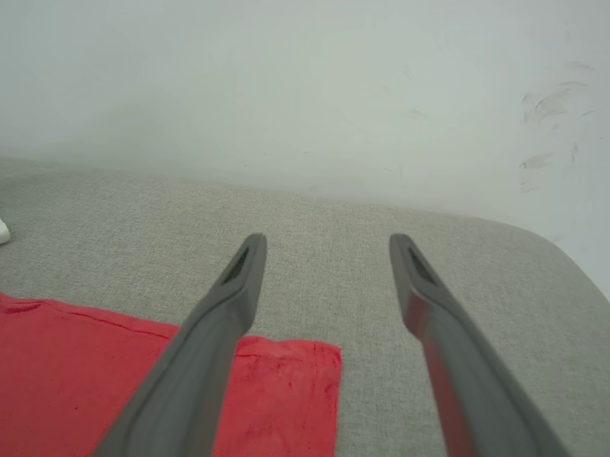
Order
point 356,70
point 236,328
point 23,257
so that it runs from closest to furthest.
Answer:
1. point 236,328
2. point 23,257
3. point 356,70

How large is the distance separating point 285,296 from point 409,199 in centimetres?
37.5

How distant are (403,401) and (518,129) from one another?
443 millimetres

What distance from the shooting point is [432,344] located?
0.071 m

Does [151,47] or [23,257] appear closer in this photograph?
[23,257]

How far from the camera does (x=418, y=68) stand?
41.9 centimetres

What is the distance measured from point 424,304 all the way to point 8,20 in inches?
28.57

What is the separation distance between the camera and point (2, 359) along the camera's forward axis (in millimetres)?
189

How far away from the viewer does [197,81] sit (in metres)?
0.485

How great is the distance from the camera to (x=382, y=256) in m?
0.291

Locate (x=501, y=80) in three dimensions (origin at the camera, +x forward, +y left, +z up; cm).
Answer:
(40.6, -27.2, 20.6)

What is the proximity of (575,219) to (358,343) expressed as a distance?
53.4 centimetres

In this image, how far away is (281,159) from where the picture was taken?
0.539m

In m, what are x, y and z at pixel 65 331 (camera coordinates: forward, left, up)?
(0.207, 0.156, -0.067)

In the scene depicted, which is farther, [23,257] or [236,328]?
[23,257]

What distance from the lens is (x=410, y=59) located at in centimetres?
41.4

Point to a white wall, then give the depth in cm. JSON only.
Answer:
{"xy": [300, 95], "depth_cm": 47.0}

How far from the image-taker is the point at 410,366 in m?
0.205
